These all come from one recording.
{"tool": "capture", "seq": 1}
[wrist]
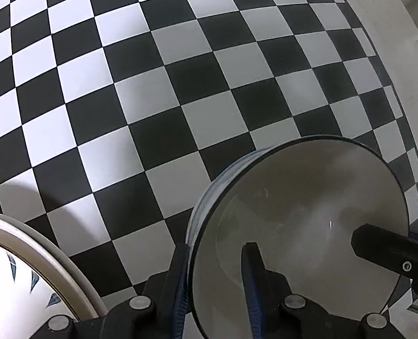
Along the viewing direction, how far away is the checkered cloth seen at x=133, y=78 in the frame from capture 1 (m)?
0.196 meters

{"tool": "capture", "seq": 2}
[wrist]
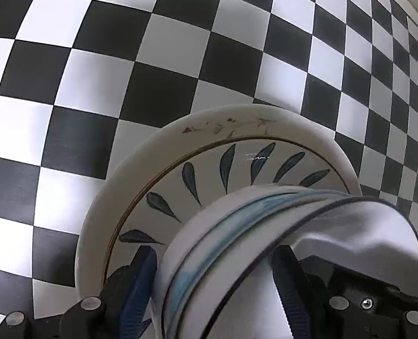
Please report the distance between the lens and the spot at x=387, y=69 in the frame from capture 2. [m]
0.232 meters

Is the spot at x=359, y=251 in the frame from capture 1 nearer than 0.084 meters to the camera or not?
no

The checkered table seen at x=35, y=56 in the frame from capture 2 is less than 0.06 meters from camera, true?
no

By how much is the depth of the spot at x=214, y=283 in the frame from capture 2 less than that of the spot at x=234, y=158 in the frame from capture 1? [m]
0.127 meters

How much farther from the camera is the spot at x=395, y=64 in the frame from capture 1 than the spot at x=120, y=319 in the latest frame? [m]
0.177 meters

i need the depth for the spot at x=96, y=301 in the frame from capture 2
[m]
0.074 meters

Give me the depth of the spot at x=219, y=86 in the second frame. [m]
0.172 meters

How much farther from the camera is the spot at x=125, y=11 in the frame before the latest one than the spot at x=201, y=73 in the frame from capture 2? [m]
0.034 meters

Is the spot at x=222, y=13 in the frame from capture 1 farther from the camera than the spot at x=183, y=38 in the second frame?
yes

